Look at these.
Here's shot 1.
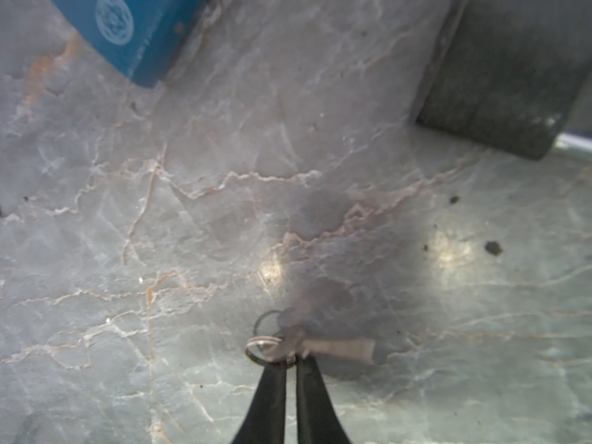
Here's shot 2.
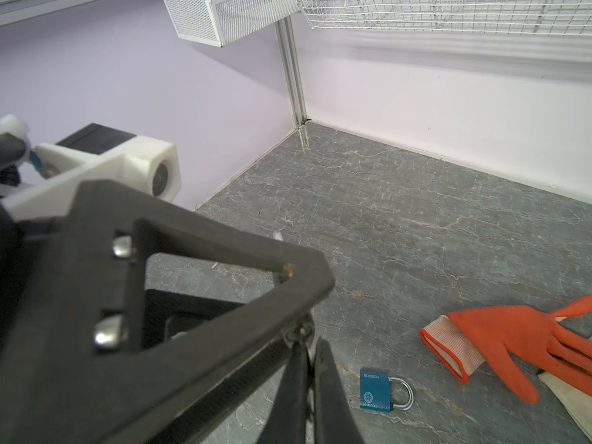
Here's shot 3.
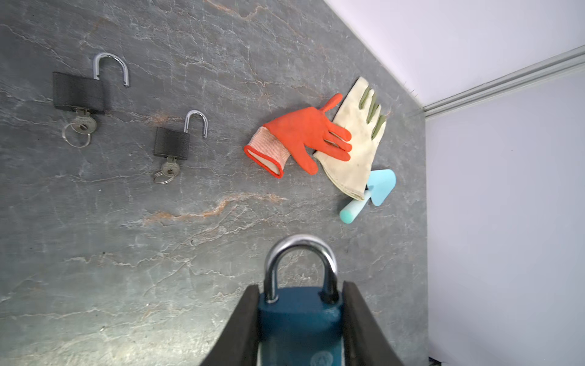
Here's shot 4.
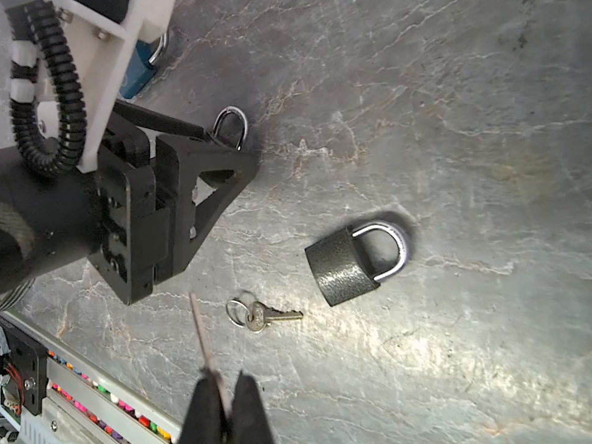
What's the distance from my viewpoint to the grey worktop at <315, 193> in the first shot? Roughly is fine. 8 cm
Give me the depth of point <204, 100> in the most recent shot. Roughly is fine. 27 cm
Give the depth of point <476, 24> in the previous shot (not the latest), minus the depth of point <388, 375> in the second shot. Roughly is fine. 15 cm
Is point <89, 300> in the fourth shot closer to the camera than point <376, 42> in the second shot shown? yep
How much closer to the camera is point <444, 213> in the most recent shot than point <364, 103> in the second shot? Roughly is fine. 42 cm
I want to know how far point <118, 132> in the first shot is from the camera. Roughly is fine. 9 cm
